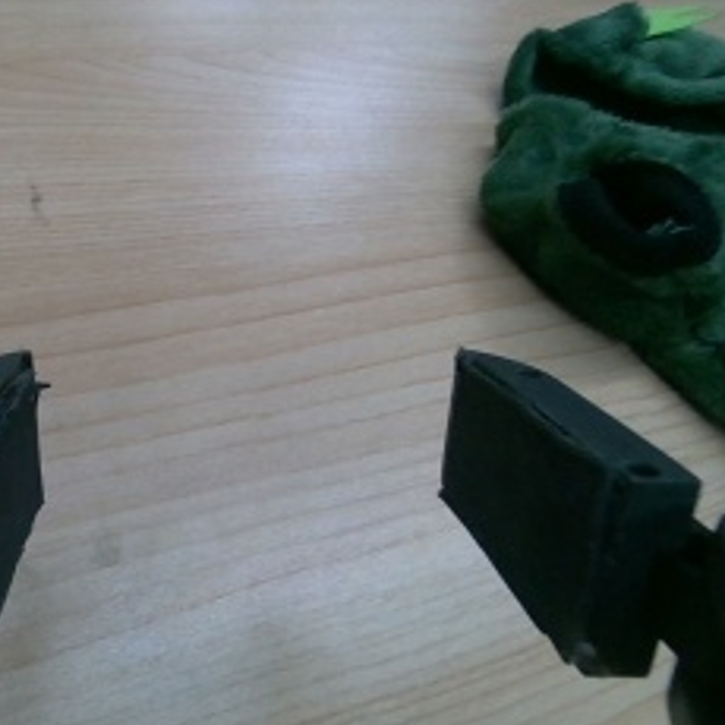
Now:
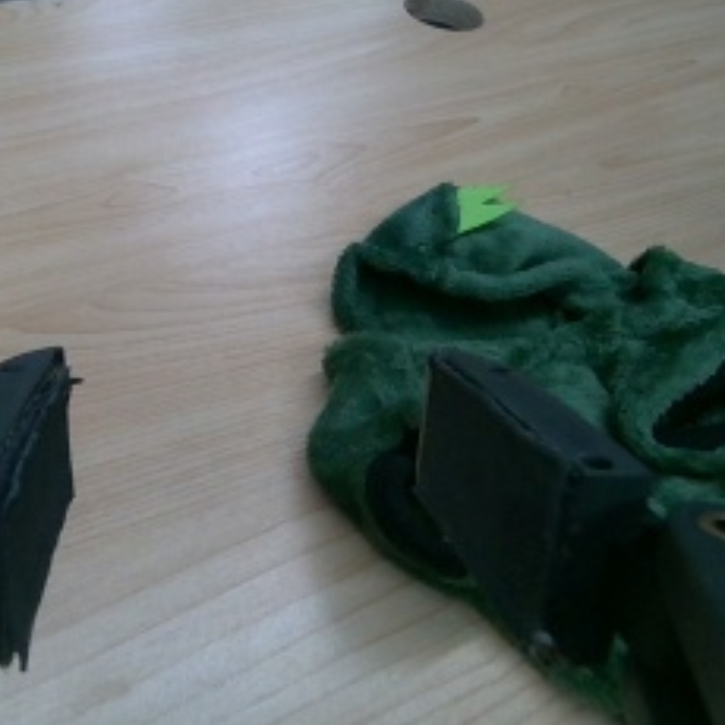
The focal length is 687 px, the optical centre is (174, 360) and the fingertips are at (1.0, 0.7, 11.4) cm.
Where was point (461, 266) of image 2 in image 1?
[646, 67]
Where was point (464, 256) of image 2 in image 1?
[650, 59]
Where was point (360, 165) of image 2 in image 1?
out of view
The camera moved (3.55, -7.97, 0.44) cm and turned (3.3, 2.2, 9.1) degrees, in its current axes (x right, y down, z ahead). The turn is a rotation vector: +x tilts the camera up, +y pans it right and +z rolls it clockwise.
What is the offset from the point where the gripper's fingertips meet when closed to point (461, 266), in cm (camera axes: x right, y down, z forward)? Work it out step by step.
Same point in image 1: (646, 67)
Lens distortion: small
Corrected for the turn = (646, 67) rotated by (-3.3, -2.2, -9.1) degrees = (551, 54)
Disparity in y = 54 - 266 = -212 px
Pixels from centre = 54 - 360 = -306 px
Depth = (focal length × move down - pixels from centre × move ahead) / disparity = (687 × (-7.97) - (-306) × 0.44) / (-212) = (-5475.39 - (-134.64)) / (-212) = -5340.75 / (-212) = 25.2 cm
Right of the camera = (x - centre x) × depth / focal length = (461 - 174) × 25.2 / 687 = 10.5 cm
Down from the camera = (y - centre y) × depth / focal length = (266 - 360) × 25.2 / 687 = -3.4 cm
From the fingertips = (right, down, depth) - fingertips = (10.5, -3.4, 25.2) - (1.0, 0.7, 11.4) = (9.5, -4.1, 13.8) cm
Would closing now pinch that exact spot? no
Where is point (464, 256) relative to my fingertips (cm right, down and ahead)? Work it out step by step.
Same point in image 1: (650, 59)
Lens distortion: small
Corrected for the turn = (650, 59) rotated by (-3.3, -2.2, -9.1) degrees = (553, 46)
Disparity in y = 46 - 256 = -210 px
Pixels from centre = 46 - 360 = -314 px
Depth = (focal length × move down - pixels from centre × move ahead) / disparity = (687 × (-7.97) - (-314) × 0.44) / (-210) = (-5475.39 - (-138.16)) / (-210) = -5337.23 / (-210) = 25.4 cm
Right of the camera = (x - centre x) × depth / focal length = (464 - 174) × 25.4 / 687 = 10.7 cm
Down from the camera = (y - centre y) × depth / focal length = (256 - 360) × 25.4 / 687 = -3.8 cm
From the fingertips = (right, down, depth) - fingertips = (10.7, -3.8, 25.4) - (1.0, 0.7, 11.4) = (9.7, -4.5, 14.0) cm
Would closing now pinch that exact spot? no
